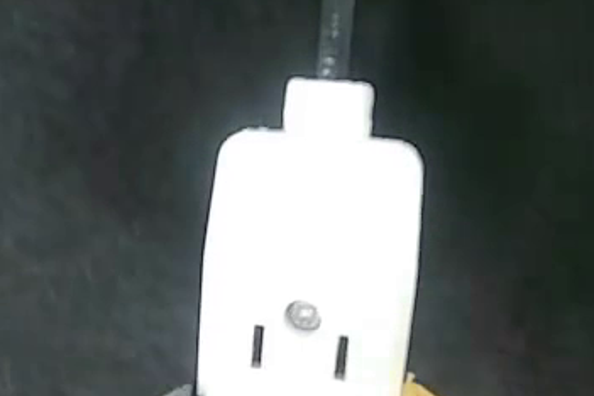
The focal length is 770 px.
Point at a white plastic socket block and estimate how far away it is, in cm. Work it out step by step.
Location: (312, 236)
Edge pixels: (204, 268), (414, 293)
Span in the image = sqrt((414 - 204)^2 + (293 - 268)^2) = 211 px
Actual span: about 3.0 cm
Distance from the camera = focal length * actual span / span in the image = 770 * 3.0 / 211 = 10.9 cm
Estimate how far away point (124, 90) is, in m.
0.13
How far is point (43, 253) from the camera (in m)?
0.14
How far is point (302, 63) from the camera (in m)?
0.13
